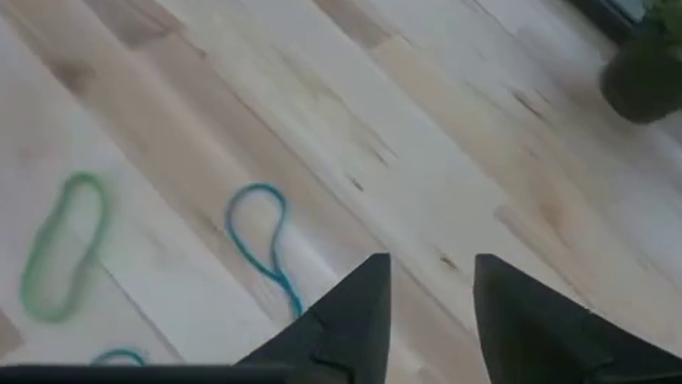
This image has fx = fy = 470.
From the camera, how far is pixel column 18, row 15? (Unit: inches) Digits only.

12.0

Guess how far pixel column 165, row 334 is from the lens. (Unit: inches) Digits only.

9.7

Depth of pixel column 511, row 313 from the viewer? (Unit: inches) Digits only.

3.1

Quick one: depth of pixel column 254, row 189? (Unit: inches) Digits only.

11.4

